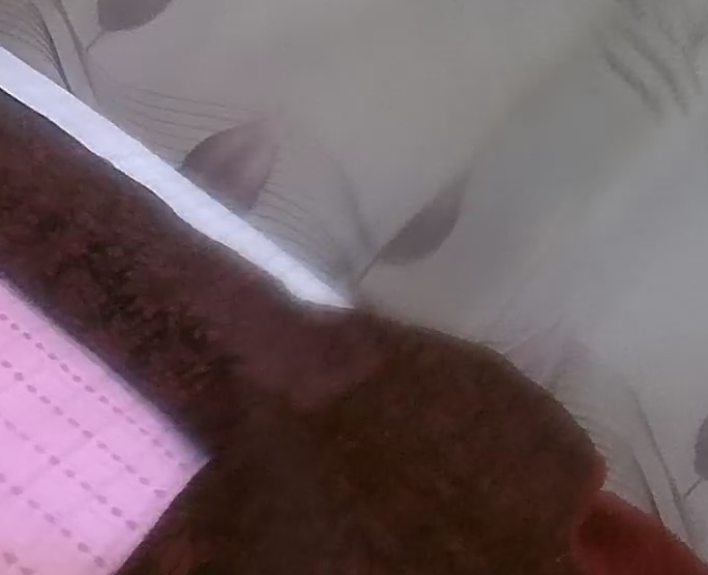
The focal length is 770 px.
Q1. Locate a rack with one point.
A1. rack not found

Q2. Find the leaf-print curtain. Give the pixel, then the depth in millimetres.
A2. x=494, y=77, 461 mm

